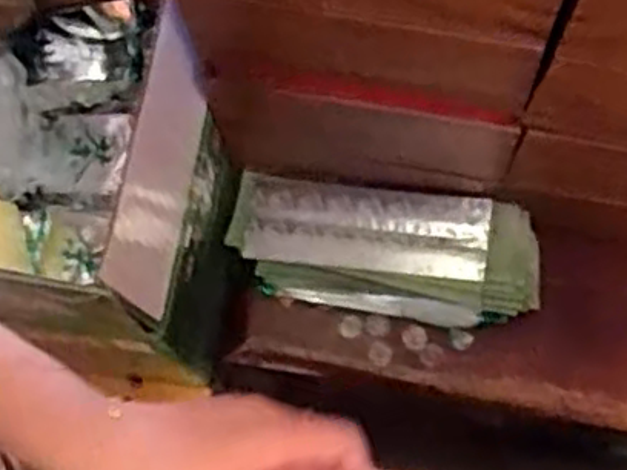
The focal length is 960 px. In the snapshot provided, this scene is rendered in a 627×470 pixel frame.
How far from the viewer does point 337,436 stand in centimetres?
44.8

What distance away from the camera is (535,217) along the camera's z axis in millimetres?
908

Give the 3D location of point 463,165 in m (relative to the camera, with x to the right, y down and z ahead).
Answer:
(0.125, -0.058, 0.798)

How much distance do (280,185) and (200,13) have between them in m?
0.270

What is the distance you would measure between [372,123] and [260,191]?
0.623 ft

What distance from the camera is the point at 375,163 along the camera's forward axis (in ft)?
2.780

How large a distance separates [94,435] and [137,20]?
1.602 ft

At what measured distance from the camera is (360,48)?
656mm

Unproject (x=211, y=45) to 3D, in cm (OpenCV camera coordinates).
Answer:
(-7.3, -13.6, 70.2)

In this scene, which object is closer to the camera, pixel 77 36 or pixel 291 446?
pixel 291 446

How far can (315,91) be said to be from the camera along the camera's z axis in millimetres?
721

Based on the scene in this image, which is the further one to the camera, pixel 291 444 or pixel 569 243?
pixel 569 243

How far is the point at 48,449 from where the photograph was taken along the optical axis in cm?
39.6

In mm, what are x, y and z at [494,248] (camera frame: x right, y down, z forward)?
(163, 12, 860)

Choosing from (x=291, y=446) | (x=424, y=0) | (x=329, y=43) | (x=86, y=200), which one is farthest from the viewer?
(x=86, y=200)

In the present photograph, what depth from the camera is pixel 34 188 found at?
0.858 m

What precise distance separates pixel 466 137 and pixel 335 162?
0.146m

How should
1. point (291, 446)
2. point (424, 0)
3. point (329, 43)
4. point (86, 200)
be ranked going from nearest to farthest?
point (291, 446) → point (424, 0) → point (329, 43) → point (86, 200)

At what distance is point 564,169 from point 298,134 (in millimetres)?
221

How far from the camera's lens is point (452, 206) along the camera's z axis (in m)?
0.873

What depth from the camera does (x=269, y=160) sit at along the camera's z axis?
89.2 cm

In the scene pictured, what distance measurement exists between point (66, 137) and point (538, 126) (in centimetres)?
43.1

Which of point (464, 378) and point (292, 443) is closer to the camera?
point (292, 443)
